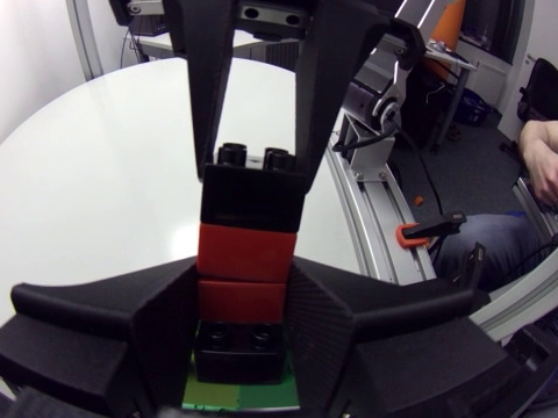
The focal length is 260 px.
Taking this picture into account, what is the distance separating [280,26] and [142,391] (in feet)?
0.47

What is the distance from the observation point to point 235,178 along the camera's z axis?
3.13 inches

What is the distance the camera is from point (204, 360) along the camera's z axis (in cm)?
7.7

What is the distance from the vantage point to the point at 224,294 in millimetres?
84

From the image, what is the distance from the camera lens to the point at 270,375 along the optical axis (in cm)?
8.2

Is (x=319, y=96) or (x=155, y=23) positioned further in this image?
(x=155, y=23)

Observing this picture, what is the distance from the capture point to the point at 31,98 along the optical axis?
551 millimetres

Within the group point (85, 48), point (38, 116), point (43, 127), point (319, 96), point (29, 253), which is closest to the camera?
point (319, 96)

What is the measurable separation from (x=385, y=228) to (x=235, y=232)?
263mm

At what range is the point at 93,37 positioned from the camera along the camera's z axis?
56.9 cm

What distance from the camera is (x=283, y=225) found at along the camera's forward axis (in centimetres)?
8.5

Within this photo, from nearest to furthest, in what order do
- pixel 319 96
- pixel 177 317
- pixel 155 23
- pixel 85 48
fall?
pixel 177 317 → pixel 319 96 → pixel 85 48 → pixel 155 23

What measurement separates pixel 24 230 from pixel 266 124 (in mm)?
485

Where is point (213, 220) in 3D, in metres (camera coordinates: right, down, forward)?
(-0.021, 0.004, 0.082)

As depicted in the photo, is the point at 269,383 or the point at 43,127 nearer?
the point at 269,383

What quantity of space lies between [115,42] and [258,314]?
154.7 cm

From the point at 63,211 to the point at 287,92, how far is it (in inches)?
20.91

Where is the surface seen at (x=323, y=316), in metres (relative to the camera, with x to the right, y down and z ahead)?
(0.010, 0.023, 0.053)

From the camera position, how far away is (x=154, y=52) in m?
1.00

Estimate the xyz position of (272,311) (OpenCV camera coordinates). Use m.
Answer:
(-0.001, 0.036, 0.087)

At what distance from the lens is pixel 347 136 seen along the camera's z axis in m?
0.36

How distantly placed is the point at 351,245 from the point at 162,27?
1.27 metres

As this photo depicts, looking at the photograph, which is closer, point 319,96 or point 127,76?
point 319,96
